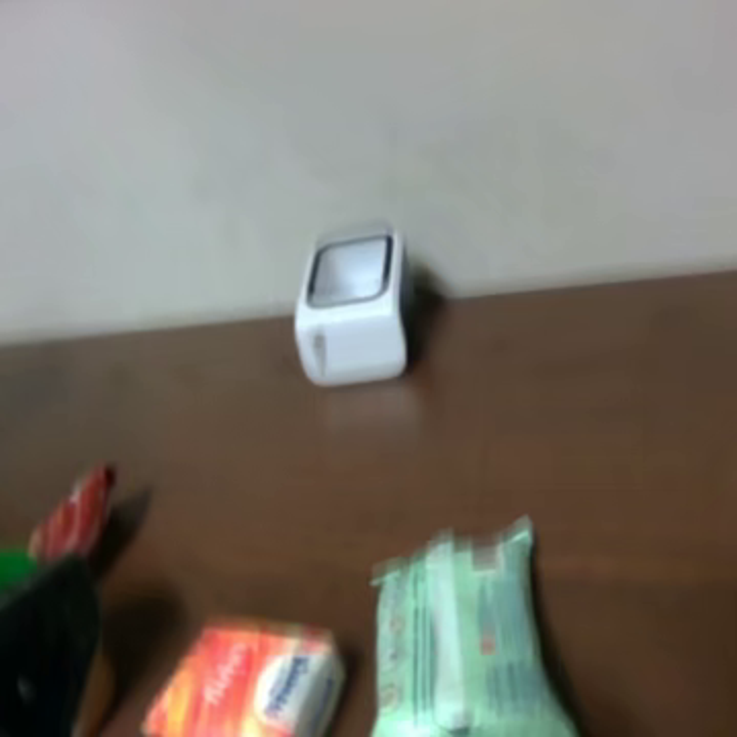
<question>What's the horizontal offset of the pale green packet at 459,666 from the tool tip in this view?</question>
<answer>1.3 cm to the right</answer>
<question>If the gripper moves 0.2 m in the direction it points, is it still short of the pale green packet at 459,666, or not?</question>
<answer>no</answer>
